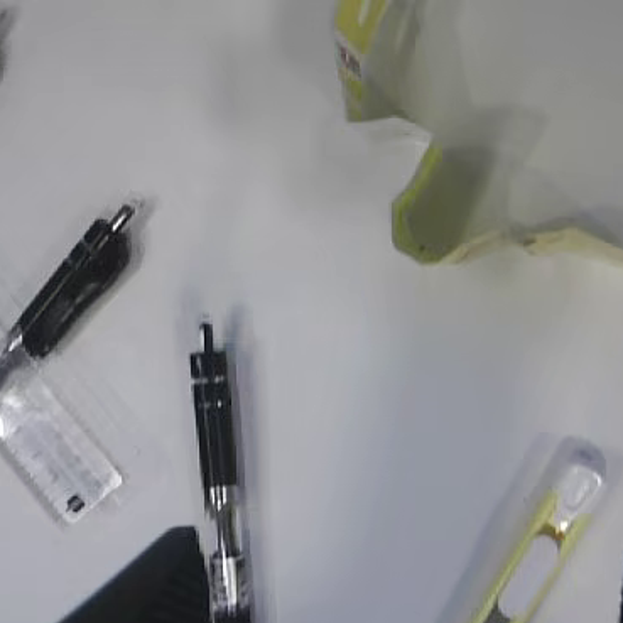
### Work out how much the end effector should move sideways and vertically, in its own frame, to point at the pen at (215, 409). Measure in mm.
59 mm left and 44 mm down

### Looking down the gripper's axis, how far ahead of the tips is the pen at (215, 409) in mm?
~133 mm

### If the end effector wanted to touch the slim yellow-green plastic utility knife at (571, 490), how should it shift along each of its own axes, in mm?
50 mm right, 62 mm down and 111 mm forward

